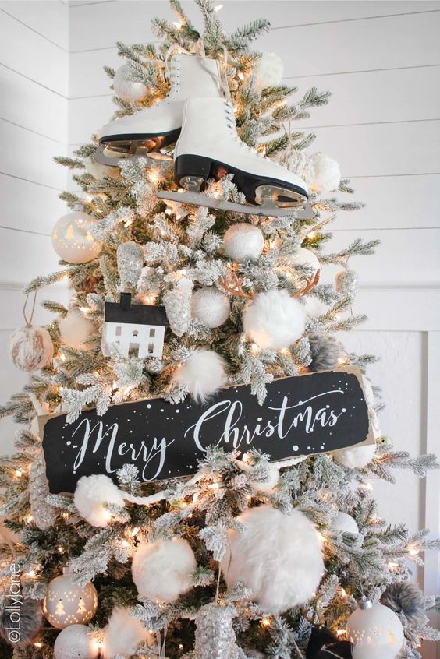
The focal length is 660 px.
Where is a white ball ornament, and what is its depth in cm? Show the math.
Pixel: (275, 558)
Edges: (249, 509), (299, 604)
Span in the image = √((299 − 249)² + (604 − 509)²) = 107 px
Physical span ≈ 17.5 cm
Distance from the camera = focal length × physical span / span in the image = 660 × 17.5 / 107 = 107.9 cm
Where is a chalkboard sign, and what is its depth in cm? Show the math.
Pixel: (209, 424)
Edges: (45, 452), (366, 406)
Span in the image = √((366 − 45)² + (452 − 406)²) = 324 px
Physical span ≈ 57.2 cm
Distance from the camera = focal length × physical span / span in the image = 660 × 57.2 / 324 = 116.5 cm
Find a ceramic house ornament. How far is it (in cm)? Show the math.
Pixel: (133, 328)
Edges: (104, 318), (163, 338)
Span in the image = √((163 − 104)² + (338 − 318)²) = 62 px
Physical span ≈ 10.7 cm
Distance from the camera = focal length × physical span / span in the image = 660 × 10.7 / 62 = 113.9 cm
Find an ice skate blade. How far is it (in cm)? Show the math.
Pixel: (236, 207)
Edges: (157, 195), (311, 215)
Span in the image = √((311 − 157)² + (215 − 195)²) = 155 px
Physical span ≈ 27.5 cm
Distance from the camera = focal length × physical span / span in the image = 660 × 27.5 / 155 = 117.1 cm
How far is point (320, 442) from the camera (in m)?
1.181
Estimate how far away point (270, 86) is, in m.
1.282
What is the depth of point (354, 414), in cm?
119.9
